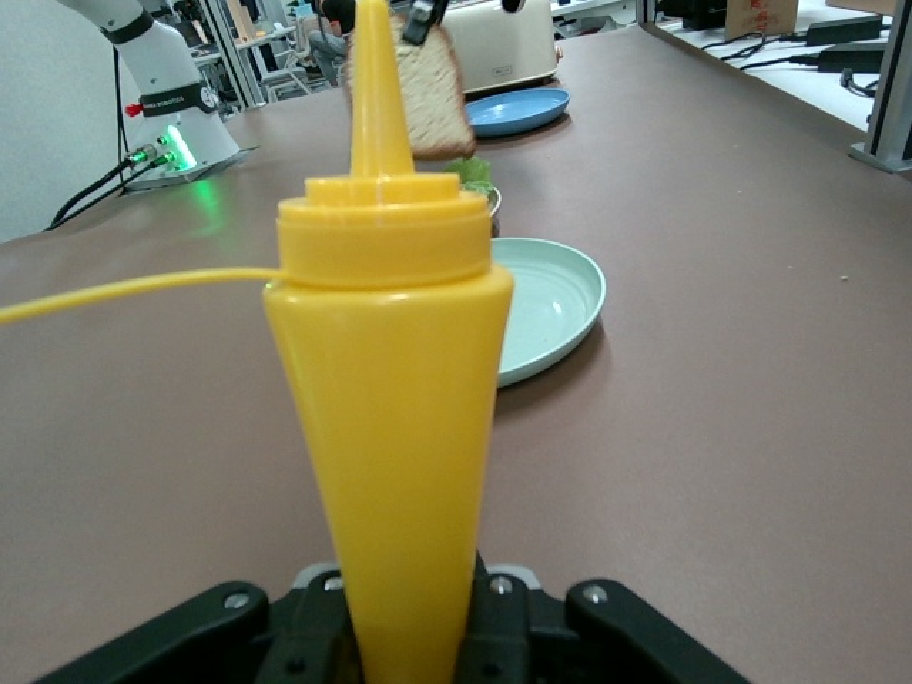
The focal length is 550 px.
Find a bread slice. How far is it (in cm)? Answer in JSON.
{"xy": [442, 134], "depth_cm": 58.9}
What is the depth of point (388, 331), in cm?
8.7
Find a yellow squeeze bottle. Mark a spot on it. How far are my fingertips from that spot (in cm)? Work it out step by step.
Where the fingertips would meet: at (422, 545), depth: about 16.4 cm
Yellow squeeze bottle: at (388, 307), depth: about 8.6 cm
Ahead = object depth - fingertip depth = 8.6 - 16.4 = -7.8 cm
Right of the fingertips: about 0.0 cm
Down from the fingertips: about -6.6 cm
Distance = sqrt(ahead^2 + right^2 + down^2) = sqrt((-7.8)^2 + 0.0^2 + (-6.6)^2) = 10.2 cm
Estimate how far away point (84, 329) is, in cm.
56.2
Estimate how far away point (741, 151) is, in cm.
61.4
